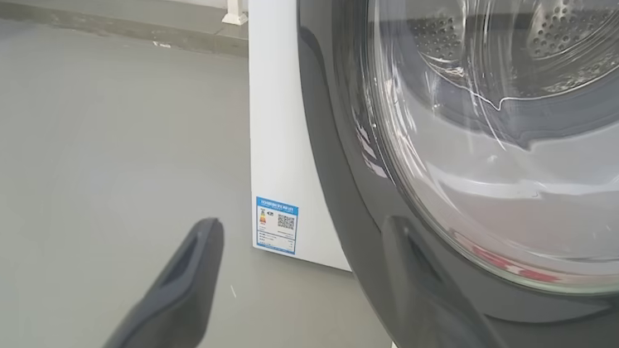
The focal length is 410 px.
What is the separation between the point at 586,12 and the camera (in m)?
0.386

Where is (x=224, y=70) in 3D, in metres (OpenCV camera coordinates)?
(-0.256, -0.313, 1.213)

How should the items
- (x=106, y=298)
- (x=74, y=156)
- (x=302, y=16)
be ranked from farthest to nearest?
(x=74, y=156) → (x=106, y=298) → (x=302, y=16)

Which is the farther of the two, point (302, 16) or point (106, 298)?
point (106, 298)

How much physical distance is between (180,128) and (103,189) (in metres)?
0.240

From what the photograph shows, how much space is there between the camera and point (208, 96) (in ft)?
3.533

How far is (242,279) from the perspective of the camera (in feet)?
2.138

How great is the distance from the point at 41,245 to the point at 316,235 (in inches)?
18.39

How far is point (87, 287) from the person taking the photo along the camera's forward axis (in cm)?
62.1

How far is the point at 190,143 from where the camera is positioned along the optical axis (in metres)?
0.906

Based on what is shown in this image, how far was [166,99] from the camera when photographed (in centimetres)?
105.4

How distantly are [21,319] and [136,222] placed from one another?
22.1cm

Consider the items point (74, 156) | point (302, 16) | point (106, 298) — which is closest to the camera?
point (302, 16)

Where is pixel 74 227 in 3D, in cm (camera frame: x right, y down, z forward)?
(-41.2, 9.4, 70.5)

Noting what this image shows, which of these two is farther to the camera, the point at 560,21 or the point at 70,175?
the point at 70,175

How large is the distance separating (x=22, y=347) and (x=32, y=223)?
24.4 cm

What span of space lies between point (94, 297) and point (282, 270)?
28.7cm

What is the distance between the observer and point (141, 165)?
0.844 m

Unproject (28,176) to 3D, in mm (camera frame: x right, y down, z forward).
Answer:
(-566, 5, 799)

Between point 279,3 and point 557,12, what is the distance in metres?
0.278

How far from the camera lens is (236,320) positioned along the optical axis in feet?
1.957

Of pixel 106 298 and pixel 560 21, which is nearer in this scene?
pixel 560 21

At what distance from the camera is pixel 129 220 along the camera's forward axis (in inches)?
28.49
